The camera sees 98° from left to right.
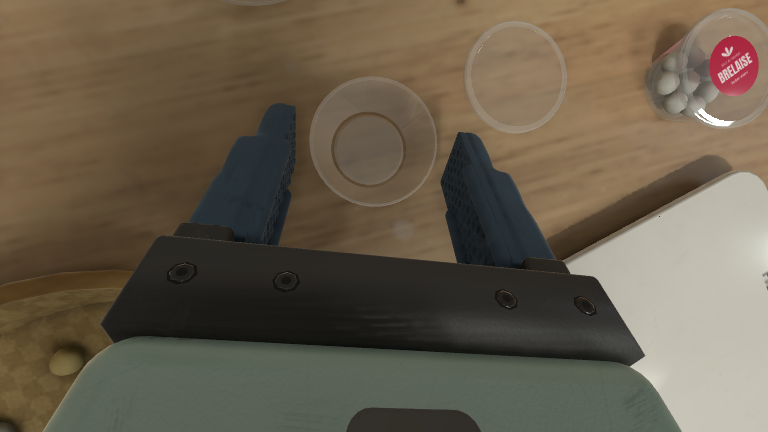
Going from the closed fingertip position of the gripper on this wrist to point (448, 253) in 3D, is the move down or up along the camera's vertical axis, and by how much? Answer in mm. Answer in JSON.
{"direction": "down", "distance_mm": 52}

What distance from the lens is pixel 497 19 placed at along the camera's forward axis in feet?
0.607

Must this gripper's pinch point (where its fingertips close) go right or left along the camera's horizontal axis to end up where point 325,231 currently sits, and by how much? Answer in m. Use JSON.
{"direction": "left", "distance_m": 0.027}

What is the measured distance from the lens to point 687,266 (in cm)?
19.1

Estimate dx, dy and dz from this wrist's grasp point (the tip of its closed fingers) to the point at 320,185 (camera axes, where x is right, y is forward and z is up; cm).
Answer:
(-2.9, 2.7, -1.5)

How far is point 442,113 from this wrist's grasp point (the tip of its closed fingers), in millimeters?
56

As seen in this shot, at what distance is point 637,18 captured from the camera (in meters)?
0.197

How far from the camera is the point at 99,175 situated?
162 mm

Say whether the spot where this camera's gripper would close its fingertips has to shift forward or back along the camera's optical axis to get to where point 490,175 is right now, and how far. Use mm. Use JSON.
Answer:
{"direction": "back", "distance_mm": 30}

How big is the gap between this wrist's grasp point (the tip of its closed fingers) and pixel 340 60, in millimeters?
59

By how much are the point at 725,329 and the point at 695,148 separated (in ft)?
0.361

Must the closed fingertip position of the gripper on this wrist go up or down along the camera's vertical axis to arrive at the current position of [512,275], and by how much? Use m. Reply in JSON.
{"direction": "down", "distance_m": 0.044}

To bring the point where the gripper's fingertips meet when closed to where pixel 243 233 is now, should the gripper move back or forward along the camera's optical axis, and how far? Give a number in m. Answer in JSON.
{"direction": "back", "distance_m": 0.069}

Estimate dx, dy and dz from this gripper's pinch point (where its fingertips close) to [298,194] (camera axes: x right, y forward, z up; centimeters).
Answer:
(-4.1, 2.5, -2.0)

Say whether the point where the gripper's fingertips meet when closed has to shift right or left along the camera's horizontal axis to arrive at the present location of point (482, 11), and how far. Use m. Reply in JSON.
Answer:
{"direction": "right", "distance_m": 0.058}

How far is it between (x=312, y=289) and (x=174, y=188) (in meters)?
0.143

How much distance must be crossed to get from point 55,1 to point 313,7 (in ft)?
0.385

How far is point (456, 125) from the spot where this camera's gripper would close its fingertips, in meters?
0.060

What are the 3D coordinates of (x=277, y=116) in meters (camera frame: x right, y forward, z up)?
(-0.040, 0.125, 0.037)

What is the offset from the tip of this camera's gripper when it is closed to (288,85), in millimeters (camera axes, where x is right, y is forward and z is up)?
(-45, 21, 36)
